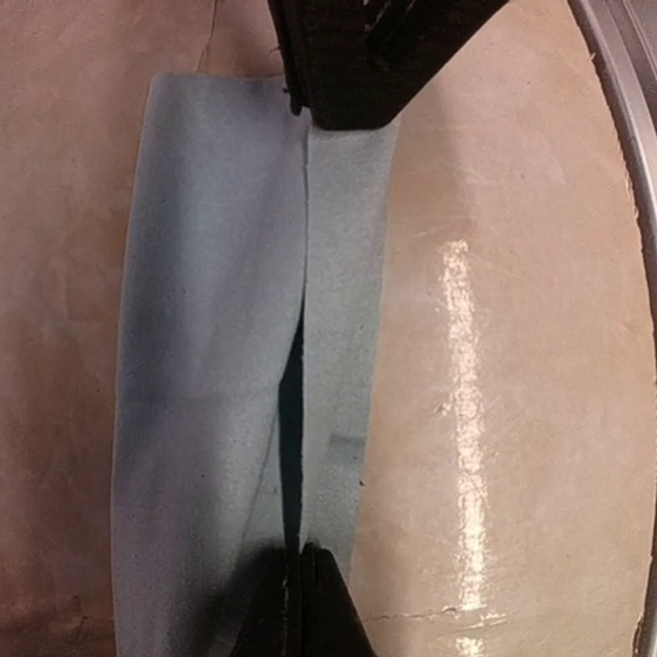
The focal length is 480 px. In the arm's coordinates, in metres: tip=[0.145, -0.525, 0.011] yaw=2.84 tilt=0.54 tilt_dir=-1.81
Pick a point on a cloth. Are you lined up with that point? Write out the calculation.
Cloth: at (258, 219)
Going straight down, the gripper lands at: (300, 563)
Offset right in the image ≈ -0.007 m
Offset up in the image ≈ 0.074 m
Image right, in the arm's axes = (cos(yaw), sin(yaw)) = (cos(2.84), sin(2.84)) = (-0.955, 0.297)
Image up, in the arm's axes = (-sin(yaw), cos(yaw)) = (-0.297, -0.955)
Move = offset right × image right + offset up × image up = -0.007 × (-0.955, 0.297) + 0.074 × (-0.297, -0.955) = (-0.015, -0.073) m
New position = tip + move = (0.145, -0.525) + (-0.015, -0.073) = (0.130, -0.598) m
Length of the move = √((-0.015)² + (-0.073)²) = 0.075 m
Lined up (within 0.02 m)? 0.075 ≥ 0.02, so no
